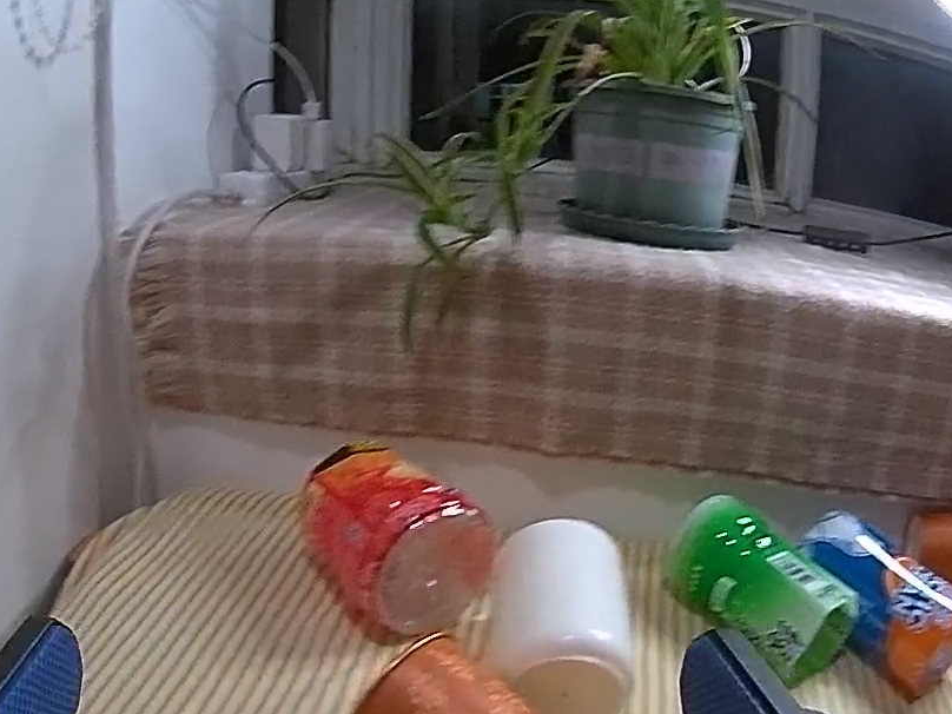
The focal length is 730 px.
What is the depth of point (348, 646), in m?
0.391
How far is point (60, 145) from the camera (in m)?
0.430
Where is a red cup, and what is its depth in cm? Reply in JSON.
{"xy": [396, 546], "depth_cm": 36.7}
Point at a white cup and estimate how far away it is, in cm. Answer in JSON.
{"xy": [563, 622], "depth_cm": 31.5}
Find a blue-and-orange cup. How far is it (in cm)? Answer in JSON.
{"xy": [897, 610], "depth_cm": 32.3}
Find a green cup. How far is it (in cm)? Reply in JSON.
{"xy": [761, 587], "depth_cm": 35.7}
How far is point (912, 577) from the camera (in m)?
0.329
